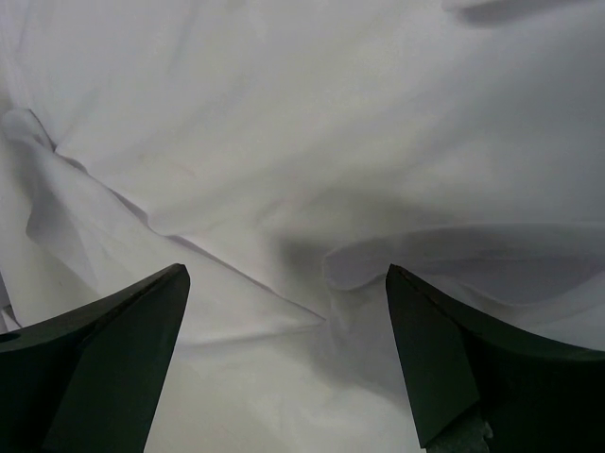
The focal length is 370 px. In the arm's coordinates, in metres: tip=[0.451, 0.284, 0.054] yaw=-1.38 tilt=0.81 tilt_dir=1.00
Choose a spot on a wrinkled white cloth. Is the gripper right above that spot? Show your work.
Wrinkled white cloth: at (285, 148)
Going straight down, the gripper lands at: (332, 247)
Offset right in the image ~ -0.026 m
Offset up in the image ~ 0.044 m
Image right, in the arm's axes = (cos(yaw), sin(yaw)) = (cos(-1.38), sin(-1.38)) = (0.190, -0.982)
Image up, in the arm's axes = (-sin(yaw), cos(yaw)) = (0.982, 0.190)
Move = offset right * image right + offset up * image up = -0.026 * (0.190, -0.982) + 0.044 * (0.982, 0.190) = (0.038, 0.034) m
Goal = tip + move = (0.451, 0.284) + (0.038, 0.034) = (0.489, 0.318) m
Distance to move = sqrt(0.038**2 + 0.034**2) = 0.051 m
Lined up (within 0.02 m)? 0.051 >= 0.02, so no
